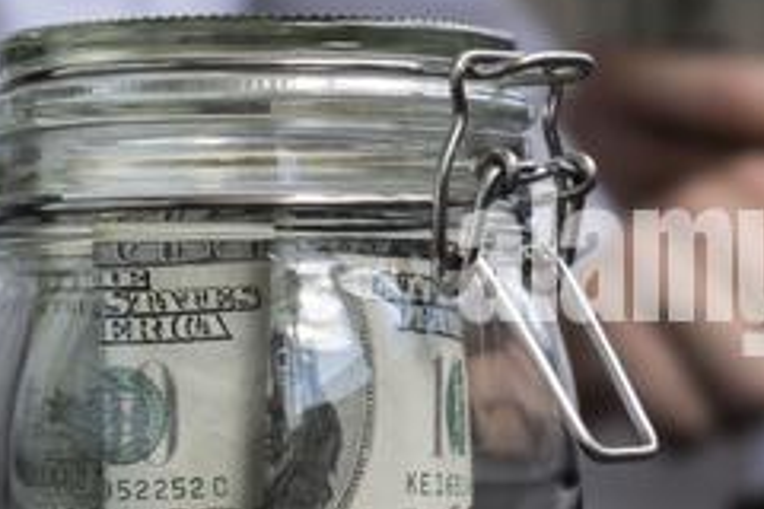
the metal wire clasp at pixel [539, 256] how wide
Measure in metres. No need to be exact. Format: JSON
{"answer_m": 0.03}
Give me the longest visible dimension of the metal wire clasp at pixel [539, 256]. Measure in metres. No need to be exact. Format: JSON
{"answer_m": 0.07}
